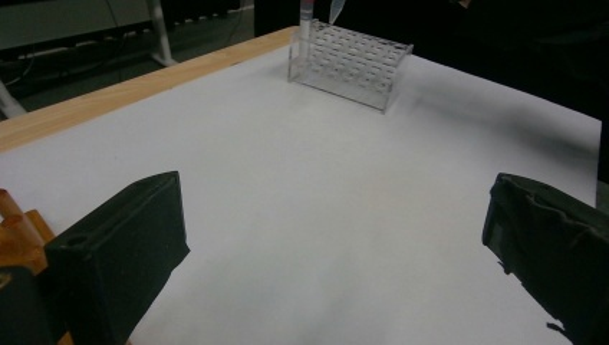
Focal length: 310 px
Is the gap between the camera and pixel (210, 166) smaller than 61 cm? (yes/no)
yes
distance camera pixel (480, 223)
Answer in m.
About 0.298 m from the camera.
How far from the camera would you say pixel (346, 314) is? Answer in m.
About 0.225 m from the camera.
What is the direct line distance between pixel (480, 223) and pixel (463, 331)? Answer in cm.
11.4 cm
